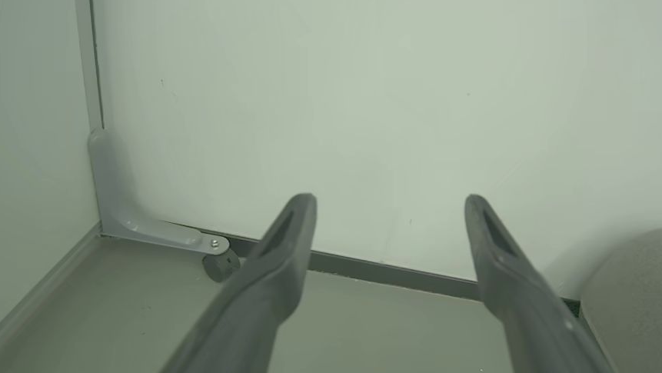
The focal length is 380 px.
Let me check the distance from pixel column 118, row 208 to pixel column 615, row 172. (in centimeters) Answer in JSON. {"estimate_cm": 86}
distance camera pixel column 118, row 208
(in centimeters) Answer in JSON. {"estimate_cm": 68}
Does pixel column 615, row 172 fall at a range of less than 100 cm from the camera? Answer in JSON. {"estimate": true}
